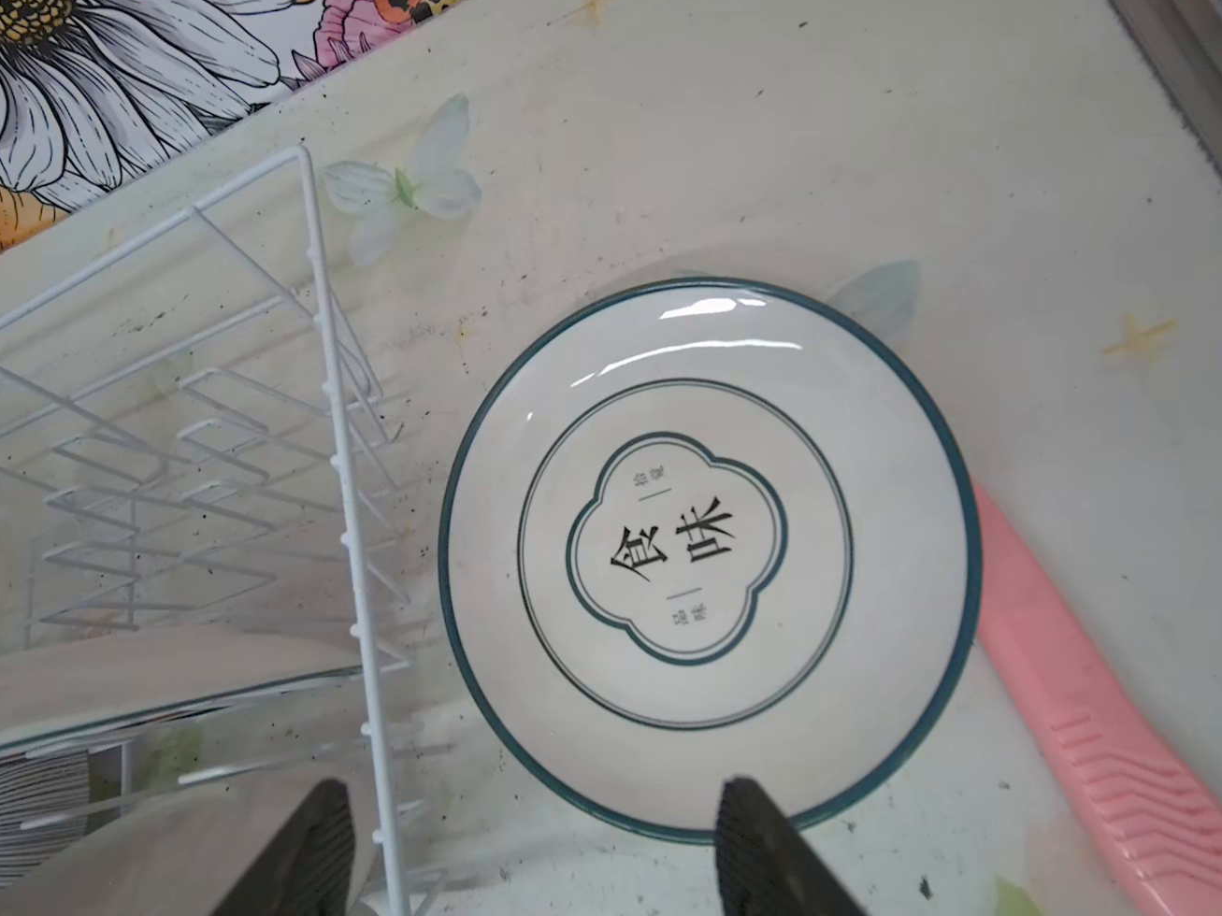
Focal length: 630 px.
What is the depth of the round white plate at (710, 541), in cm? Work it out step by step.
Physical size ≈ 19.4 cm
Opposite edges: (442, 602), (974, 513)
Apparent size = √((974 − 442)² + (602 − 513)²) = 539 px
Distance from the camera = focal length × physical size / apparent size = 630 × 19.4 / 539 = 22.7 cm
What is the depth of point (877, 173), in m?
0.277
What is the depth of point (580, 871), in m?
0.247
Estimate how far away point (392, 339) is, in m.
0.349
